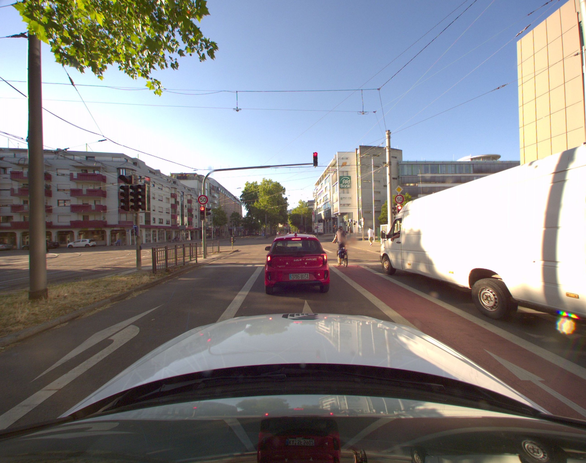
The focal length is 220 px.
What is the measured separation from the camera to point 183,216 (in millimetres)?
66210

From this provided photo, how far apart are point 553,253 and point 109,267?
16.1 meters

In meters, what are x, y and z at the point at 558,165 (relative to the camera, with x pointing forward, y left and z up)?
(2.97, -3.54, 0.87)

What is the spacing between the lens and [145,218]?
47355 mm

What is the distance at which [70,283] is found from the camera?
21.7 feet

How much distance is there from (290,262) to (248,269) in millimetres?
4348

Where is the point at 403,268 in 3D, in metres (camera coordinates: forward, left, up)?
(6.82, -3.29, -1.16)

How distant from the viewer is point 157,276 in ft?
24.0

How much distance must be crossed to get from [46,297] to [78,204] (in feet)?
164

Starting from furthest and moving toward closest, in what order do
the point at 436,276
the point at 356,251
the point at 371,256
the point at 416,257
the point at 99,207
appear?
the point at 99,207
the point at 356,251
the point at 371,256
the point at 416,257
the point at 436,276

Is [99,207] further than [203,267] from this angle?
Yes

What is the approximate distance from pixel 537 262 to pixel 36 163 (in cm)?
914

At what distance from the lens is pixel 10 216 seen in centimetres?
3779

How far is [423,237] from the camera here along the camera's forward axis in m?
5.73

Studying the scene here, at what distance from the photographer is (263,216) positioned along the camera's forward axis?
6361cm

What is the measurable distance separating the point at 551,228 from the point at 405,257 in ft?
12.2

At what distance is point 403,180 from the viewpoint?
2527 inches

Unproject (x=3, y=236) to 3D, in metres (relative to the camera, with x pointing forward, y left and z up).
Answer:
(41.07, 54.92, -1.24)

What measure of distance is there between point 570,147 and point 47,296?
9255 mm

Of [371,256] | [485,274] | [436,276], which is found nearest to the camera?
[485,274]

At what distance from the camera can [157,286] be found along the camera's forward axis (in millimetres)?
6454

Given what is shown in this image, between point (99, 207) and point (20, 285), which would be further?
point (99, 207)
